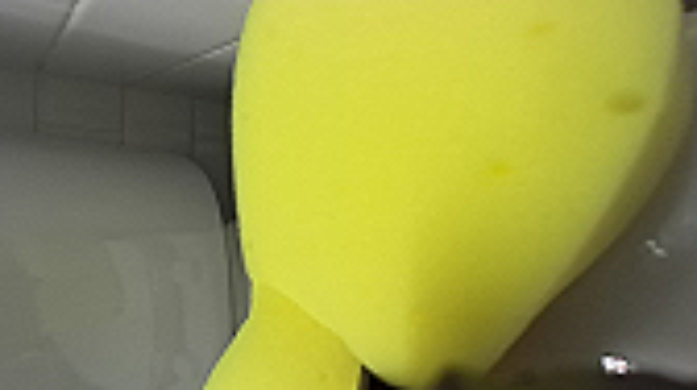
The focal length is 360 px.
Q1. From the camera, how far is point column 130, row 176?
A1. 32.4 cm

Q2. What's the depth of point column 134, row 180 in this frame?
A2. 32.4 cm

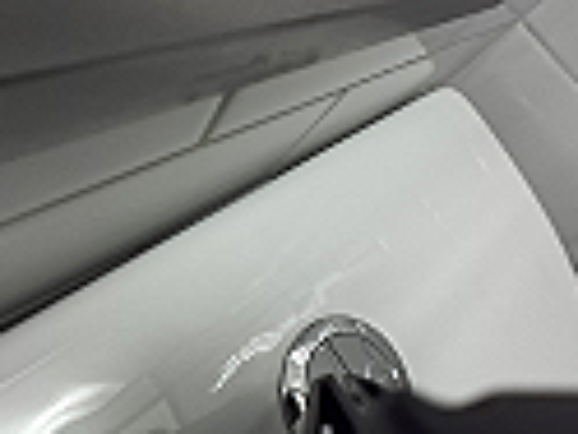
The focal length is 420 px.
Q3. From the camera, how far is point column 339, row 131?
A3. 25.2 cm

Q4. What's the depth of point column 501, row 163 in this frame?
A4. 31.1 cm

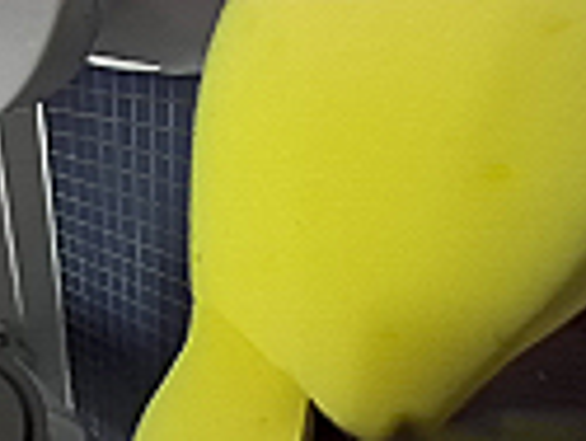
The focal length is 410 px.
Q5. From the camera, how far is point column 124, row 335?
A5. 103.0 cm

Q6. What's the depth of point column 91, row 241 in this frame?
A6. 99.7 cm

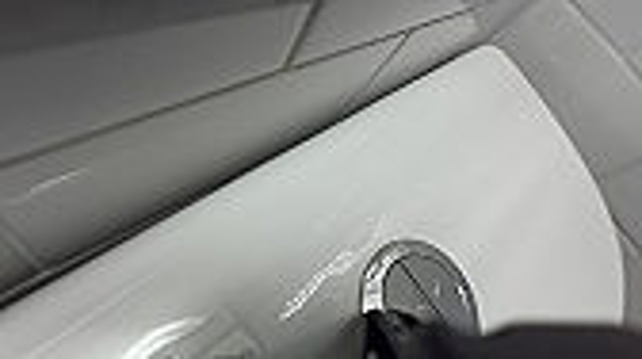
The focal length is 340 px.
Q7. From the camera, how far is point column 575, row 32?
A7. 28.1 cm

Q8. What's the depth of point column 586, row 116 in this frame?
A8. 28.5 cm

